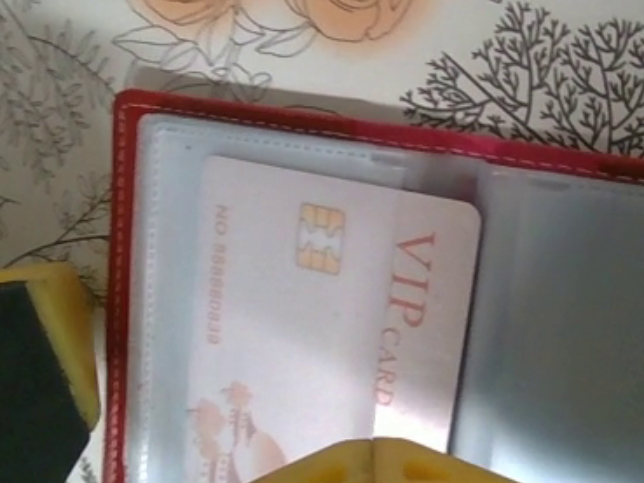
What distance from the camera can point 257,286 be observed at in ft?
0.447

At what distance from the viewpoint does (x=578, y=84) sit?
100mm

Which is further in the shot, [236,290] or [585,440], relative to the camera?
[236,290]

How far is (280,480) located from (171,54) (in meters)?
0.097

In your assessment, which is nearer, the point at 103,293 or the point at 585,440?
the point at 585,440

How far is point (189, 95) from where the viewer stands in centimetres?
14.4

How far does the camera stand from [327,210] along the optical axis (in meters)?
0.125

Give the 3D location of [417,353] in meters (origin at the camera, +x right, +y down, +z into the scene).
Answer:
(0.017, 0.019, 0.119)

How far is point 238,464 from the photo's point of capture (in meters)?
0.146

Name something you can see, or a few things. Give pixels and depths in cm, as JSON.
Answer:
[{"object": "red card holder", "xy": [534, 171], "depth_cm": 10.5}, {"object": "pale credit card", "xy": [309, 318], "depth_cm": 13.0}]

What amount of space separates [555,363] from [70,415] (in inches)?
3.69

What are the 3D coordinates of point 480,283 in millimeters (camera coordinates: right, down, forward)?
(26, 7, 112)

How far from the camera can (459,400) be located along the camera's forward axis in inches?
4.61

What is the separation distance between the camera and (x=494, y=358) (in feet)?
0.369

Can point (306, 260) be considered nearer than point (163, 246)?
Yes

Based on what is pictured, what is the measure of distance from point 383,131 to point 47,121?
0.094 metres

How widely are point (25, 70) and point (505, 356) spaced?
136 millimetres

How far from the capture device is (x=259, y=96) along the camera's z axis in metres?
0.134
